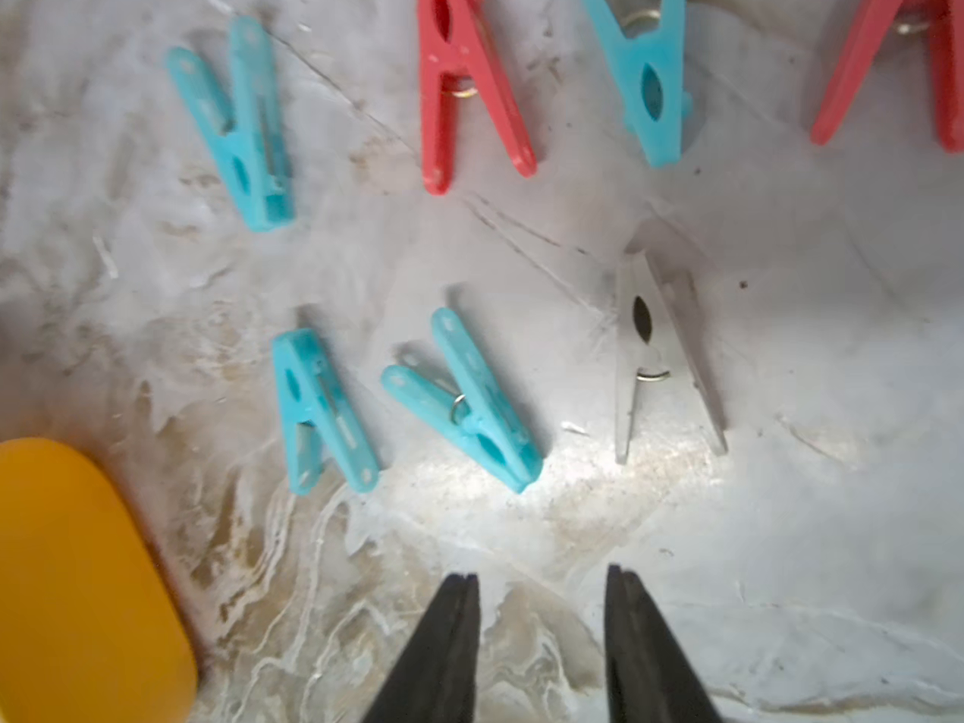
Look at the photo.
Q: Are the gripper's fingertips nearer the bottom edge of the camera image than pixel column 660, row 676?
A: No.
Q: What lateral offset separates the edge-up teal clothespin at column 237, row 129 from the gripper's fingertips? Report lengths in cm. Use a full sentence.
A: To be in line with the edge-up teal clothespin at column 237, row 129, the fingertips should slide 9.1 cm to the left.
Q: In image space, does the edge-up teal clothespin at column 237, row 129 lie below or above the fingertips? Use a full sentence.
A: The edge-up teal clothespin at column 237, row 129 appears above the fingertips in the camera image.
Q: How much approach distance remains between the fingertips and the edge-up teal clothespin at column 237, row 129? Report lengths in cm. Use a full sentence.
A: Depth-wise, along the approach, the edge-up teal clothespin at column 237, row 129 lies in front of the fingers by 9.3 cm.
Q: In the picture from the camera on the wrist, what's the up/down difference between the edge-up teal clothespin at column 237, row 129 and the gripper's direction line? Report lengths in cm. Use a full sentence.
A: In the gripper's frame, the edge-up teal clothespin at column 237, row 129's up/down displacement from the approach line is 6.5 cm up.
